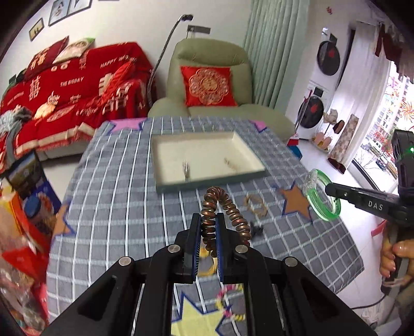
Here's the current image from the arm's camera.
The distance from the camera to the tray at pixel (207,180) is 348 mm.
The depth of the red embroidered cushion at pixel (208,86) is 1035 mm.
In terms of distance to the camera, between the pale green curtain at pixel (274,48) and pixel (114,147) the larger belongs to the pale green curtain at pixel (274,48).
Pixel (163,94) lies at roughly 1495 mm from the camera.
The image puts pixel (217,144) at a depth of 509 mm.
The segment joining the tray at pixel (207,180) and the red embroidered cushion at pixel (208,86) has a length of 961 mm.
